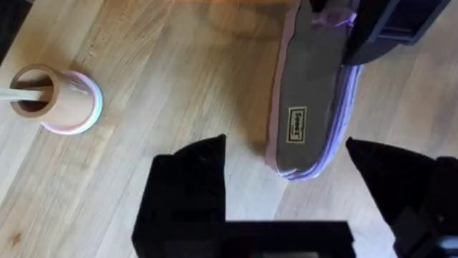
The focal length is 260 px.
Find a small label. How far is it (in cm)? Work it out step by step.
Pixel: (298, 111)
Opposite edges: (295, 142), (297, 106)
Span in pixels = √((297 - 295)² + (142 - 106)²) = 36 px
Real span ≈ 3.8 cm
Distance = focal length × real span / span in pixels = 260 × 3.8 / 36 = 27.4 cm
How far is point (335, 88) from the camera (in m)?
0.24
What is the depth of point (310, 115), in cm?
25.9
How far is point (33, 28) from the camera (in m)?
0.35
